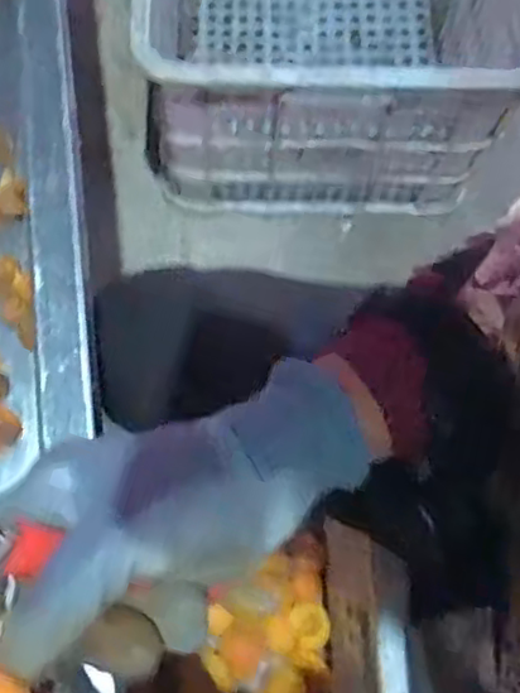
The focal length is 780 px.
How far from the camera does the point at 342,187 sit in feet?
2.656

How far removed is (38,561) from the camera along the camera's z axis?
259 mm

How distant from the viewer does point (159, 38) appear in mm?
880

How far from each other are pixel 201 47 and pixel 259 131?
0.268m

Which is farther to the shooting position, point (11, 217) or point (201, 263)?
point (201, 263)

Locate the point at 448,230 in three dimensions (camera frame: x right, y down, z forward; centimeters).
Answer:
(21.5, -13.4, 89.3)

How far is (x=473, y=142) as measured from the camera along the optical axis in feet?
2.362

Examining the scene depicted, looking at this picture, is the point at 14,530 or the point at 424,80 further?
the point at 424,80

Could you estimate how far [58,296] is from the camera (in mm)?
388

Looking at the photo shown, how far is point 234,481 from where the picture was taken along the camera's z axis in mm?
263

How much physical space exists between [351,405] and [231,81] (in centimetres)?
40.7

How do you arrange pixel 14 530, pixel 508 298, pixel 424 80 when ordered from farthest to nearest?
pixel 424 80 > pixel 508 298 > pixel 14 530

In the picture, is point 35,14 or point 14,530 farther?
point 35,14

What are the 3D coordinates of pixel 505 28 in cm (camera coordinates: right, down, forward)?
(22.5, -29.1, 69.7)

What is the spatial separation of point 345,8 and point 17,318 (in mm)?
678

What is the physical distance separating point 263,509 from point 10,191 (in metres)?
0.265

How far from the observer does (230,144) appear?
2.378 feet

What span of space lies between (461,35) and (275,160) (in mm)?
271

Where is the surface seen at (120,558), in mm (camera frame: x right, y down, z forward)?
(-43, 64, 246)

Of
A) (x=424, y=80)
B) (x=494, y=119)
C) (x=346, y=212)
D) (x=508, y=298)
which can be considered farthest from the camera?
(x=346, y=212)

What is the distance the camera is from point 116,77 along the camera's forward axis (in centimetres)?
90.9

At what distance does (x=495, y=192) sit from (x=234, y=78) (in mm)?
455

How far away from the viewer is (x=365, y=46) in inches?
35.45
